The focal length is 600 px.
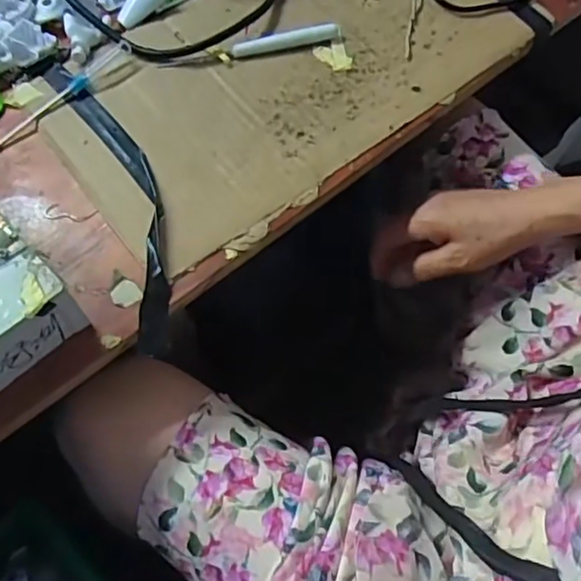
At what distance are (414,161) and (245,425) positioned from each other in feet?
0.860

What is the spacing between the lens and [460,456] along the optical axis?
41.0cm

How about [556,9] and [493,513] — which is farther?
[556,9]

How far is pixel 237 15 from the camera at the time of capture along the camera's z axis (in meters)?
0.460

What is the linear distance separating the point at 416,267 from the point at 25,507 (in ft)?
1.275

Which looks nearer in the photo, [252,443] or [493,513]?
[493,513]

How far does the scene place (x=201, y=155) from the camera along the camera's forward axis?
0.411m

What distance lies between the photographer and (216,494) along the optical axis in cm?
36.6

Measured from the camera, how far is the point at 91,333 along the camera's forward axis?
358 millimetres

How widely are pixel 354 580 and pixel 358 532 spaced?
2.9 cm

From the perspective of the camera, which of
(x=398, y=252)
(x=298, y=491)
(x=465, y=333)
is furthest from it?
(x=465, y=333)

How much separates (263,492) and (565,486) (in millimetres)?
172

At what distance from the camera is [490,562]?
0.318m

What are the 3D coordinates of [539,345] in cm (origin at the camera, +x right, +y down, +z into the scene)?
(18.7, 4.2, 45.8)

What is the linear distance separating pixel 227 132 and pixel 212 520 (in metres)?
0.254

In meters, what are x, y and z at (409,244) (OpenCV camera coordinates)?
(0.091, -0.035, 0.462)

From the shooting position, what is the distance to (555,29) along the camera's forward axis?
0.484 meters

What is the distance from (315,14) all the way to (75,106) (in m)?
0.194

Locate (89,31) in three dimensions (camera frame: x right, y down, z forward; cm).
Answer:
(-14.6, -18.9, 43.8)

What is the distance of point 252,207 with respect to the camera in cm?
39.4

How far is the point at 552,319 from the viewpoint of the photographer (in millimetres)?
452

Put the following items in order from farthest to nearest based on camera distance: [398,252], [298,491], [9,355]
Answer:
[398,252], [298,491], [9,355]

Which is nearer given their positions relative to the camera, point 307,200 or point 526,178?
point 307,200
